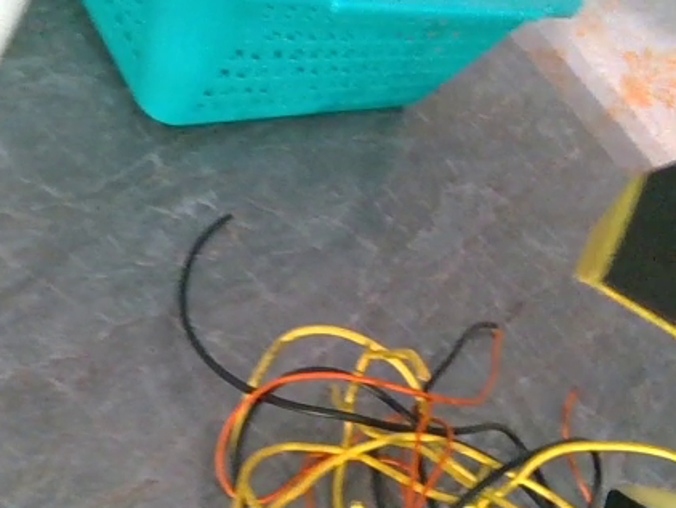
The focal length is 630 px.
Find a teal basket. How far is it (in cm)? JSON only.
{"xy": [234, 12], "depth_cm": 22.6}
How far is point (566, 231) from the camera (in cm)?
40.3
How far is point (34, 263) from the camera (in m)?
0.247
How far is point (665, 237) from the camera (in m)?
0.168
